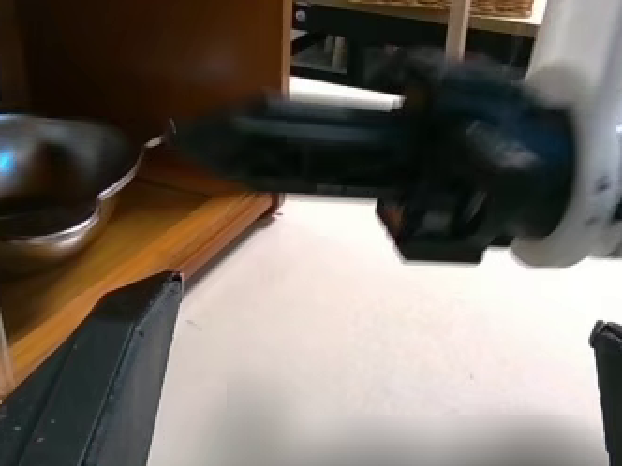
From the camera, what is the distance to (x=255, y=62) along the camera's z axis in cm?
37.8

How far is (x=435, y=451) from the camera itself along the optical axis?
0.906 ft

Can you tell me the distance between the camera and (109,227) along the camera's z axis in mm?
371

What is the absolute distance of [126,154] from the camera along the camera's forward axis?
39.7 centimetres

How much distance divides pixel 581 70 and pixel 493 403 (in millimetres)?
152

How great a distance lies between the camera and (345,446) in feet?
0.915

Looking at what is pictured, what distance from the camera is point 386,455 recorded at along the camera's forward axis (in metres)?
0.274

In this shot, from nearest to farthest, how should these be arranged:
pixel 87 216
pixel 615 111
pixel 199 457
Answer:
pixel 615 111 → pixel 199 457 → pixel 87 216

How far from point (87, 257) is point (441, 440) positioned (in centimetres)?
18.0

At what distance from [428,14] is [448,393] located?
2.670 ft

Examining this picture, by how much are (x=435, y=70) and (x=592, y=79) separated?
4.4 cm

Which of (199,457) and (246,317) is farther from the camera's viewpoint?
(246,317)

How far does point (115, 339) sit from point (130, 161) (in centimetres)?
31.9

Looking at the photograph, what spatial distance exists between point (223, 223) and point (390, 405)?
0.131 m

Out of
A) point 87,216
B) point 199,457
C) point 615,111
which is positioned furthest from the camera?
point 87,216

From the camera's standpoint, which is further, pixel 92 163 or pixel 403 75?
pixel 92 163

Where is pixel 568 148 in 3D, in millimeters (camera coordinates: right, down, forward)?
(73, -24, 208)

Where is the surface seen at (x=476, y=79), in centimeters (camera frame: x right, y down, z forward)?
(4.5, -4.2, 20.1)

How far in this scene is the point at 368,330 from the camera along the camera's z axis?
0.344 metres

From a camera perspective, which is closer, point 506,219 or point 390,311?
point 506,219

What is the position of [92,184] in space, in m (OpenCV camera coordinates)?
(-0.114, -0.025, 0.394)

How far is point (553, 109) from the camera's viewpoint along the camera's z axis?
0.209m

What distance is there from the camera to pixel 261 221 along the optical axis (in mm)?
421
